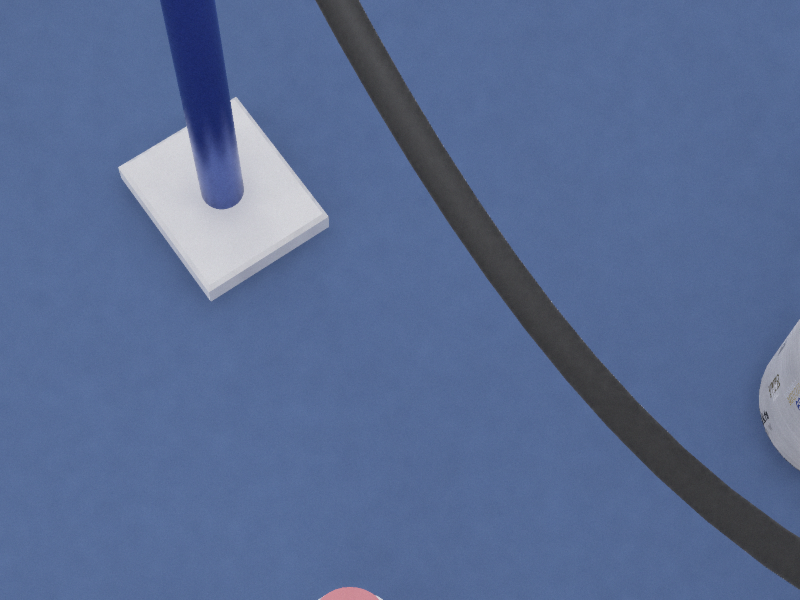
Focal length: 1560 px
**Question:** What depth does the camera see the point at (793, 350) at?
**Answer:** Roughly 64.4 cm.

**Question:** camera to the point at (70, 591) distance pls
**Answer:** Looks like 66.4 cm.

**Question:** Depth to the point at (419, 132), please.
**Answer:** Close to 43.4 cm.

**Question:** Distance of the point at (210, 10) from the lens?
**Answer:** About 57.3 cm from the camera.

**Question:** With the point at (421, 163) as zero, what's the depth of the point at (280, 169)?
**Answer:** by 29.1 cm

